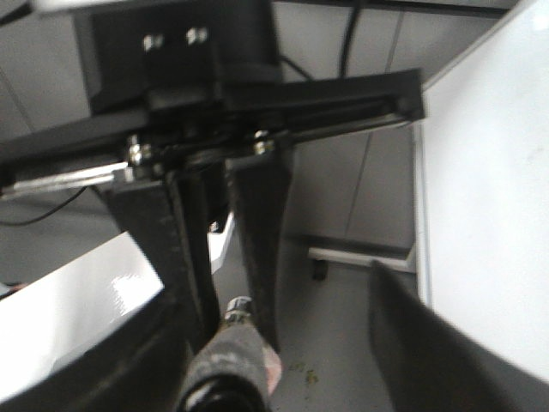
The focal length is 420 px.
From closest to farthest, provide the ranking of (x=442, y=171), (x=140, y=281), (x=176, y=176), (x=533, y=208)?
(x=176, y=176), (x=533, y=208), (x=140, y=281), (x=442, y=171)

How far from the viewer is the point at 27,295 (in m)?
0.48

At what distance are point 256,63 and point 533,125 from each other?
44.3cm

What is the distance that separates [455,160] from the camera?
1.826ft

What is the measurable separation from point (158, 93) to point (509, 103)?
20.41 inches

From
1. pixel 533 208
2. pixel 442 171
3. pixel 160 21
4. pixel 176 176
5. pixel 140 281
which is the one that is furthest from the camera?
pixel 442 171

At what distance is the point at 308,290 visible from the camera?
4.116ft

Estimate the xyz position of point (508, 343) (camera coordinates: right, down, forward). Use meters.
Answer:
(0.210, 0.131, 0.378)

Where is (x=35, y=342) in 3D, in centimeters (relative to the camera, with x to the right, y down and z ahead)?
(-26.1, 16.2, 47.0)

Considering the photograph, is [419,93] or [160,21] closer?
[160,21]

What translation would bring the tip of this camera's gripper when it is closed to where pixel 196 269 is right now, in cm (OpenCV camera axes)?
(-2.9, -0.6, 3.3)

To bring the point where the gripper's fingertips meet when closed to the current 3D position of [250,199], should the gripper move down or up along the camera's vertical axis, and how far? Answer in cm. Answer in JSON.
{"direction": "up", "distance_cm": 3.1}

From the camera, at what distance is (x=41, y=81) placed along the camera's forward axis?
3.313ft

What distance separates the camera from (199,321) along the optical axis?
15.0 cm

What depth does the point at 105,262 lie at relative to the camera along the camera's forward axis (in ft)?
1.54

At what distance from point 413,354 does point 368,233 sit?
114.6cm

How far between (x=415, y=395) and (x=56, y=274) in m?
0.48

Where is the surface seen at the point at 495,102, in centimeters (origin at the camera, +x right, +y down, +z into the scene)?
(28.3, -11.8, 54.0)

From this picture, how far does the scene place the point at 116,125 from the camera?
0.421ft

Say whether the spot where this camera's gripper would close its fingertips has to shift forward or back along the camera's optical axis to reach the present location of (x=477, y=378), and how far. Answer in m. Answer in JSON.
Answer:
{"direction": "back", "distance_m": 0.049}

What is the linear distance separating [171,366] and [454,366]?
0.207ft

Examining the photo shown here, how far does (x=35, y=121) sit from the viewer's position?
3.644ft

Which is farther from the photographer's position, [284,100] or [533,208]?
[533,208]

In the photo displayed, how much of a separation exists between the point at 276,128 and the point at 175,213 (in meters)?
0.04

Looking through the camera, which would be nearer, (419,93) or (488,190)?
(419,93)

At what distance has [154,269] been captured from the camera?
0.15 m

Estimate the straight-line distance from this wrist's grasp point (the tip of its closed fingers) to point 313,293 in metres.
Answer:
1.17
